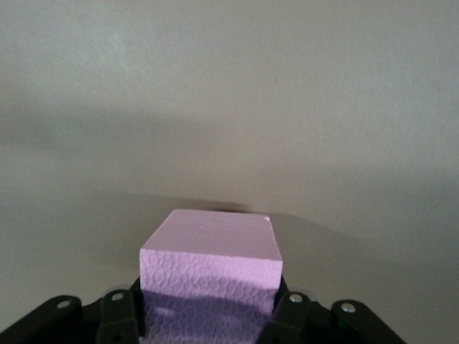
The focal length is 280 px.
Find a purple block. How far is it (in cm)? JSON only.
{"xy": [211, 264], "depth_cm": 11.2}
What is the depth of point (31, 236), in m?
0.228
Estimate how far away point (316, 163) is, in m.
0.193
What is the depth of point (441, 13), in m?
0.167
